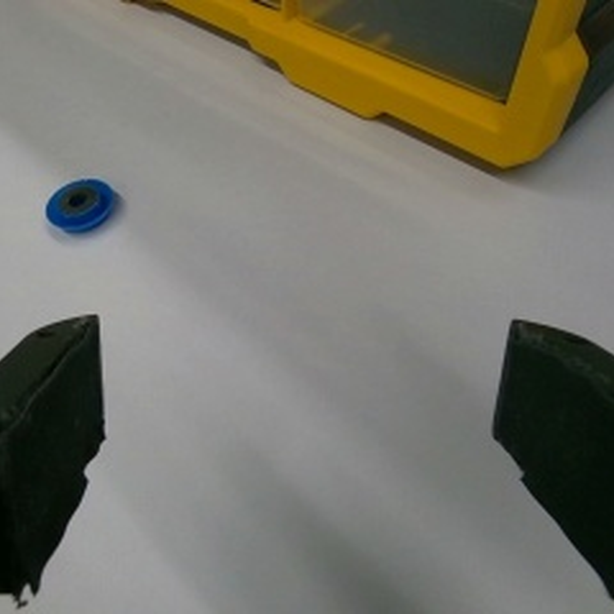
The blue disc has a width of 29 millimeters.
